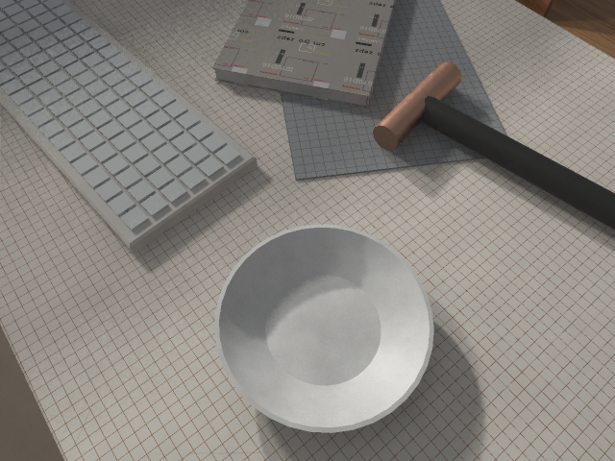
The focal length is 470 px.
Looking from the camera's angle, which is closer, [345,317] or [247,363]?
[247,363]

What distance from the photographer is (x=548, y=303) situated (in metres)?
0.358

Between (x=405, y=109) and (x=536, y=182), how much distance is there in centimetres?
12.8

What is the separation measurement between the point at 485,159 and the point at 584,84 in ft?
0.519

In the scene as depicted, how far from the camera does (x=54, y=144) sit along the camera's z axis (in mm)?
416

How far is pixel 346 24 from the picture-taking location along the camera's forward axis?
0.506m

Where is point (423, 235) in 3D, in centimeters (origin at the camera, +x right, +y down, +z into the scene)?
(9.5, 0.4, 38.9)

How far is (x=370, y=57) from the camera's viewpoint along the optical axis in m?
0.478

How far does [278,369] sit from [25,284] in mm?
207

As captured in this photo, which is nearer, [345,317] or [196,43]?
[345,317]

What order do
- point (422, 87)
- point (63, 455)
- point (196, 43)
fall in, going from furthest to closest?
1. point (196, 43)
2. point (422, 87)
3. point (63, 455)

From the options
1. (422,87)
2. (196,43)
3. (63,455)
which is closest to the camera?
(63,455)

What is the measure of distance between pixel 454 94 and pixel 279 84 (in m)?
0.174

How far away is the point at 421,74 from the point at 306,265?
0.834 feet

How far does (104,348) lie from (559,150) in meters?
0.422

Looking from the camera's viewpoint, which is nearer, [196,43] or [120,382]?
[120,382]

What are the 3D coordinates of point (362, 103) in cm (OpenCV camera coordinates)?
(5.4, -12.4, 46.1)

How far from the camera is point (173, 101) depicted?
17.60 inches

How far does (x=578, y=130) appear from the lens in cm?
45.1

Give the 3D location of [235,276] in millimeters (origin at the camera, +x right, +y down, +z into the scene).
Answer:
(-52, 33, 342)

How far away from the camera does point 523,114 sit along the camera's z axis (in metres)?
0.462

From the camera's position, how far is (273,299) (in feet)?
1.160

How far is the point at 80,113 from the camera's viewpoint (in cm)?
44.0
